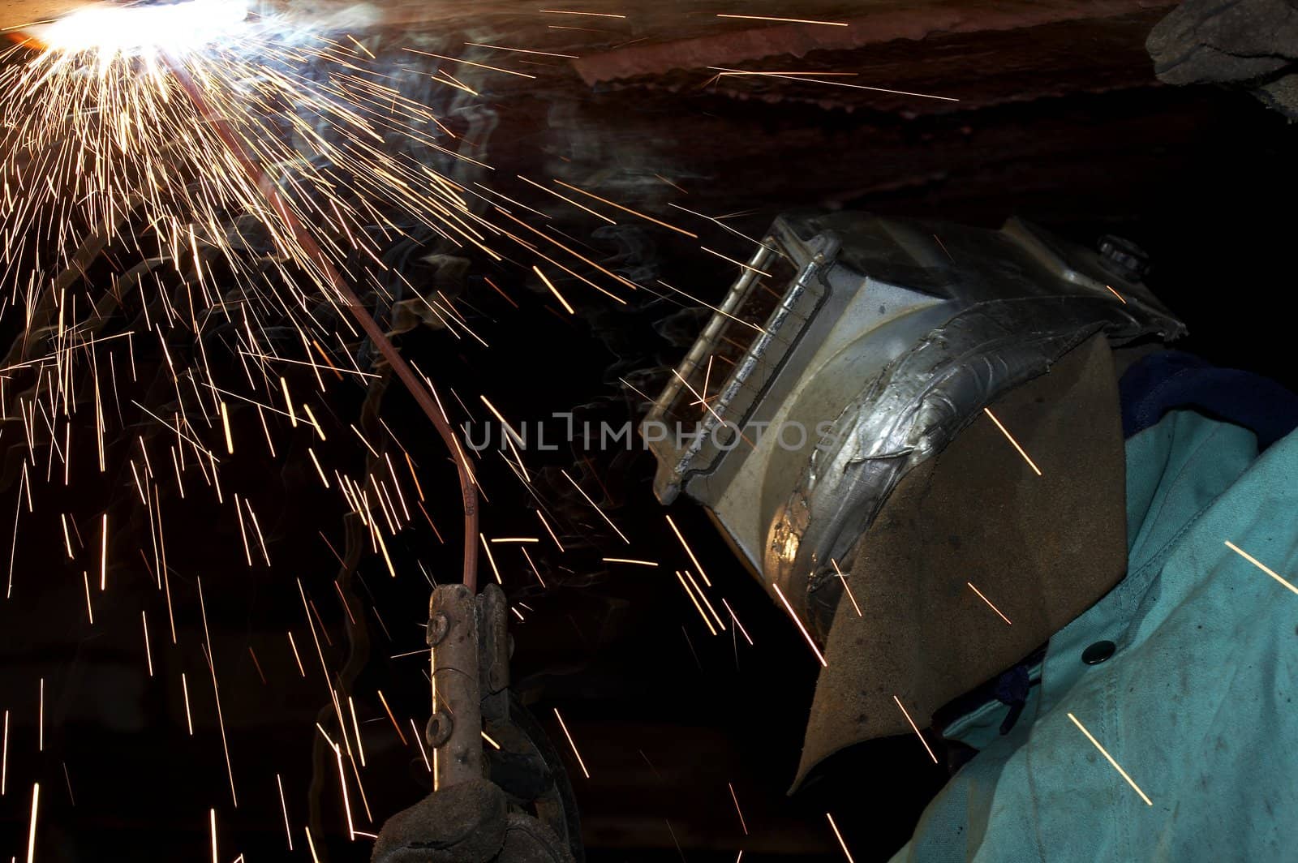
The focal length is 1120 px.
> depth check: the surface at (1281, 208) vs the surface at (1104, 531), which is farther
the surface at (1281, 208)
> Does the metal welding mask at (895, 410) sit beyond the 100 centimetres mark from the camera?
no
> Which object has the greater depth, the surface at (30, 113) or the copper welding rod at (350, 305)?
the surface at (30, 113)
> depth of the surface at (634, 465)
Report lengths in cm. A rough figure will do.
89 centimetres
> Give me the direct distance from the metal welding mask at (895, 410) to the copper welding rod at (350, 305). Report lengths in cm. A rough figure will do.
31 centimetres
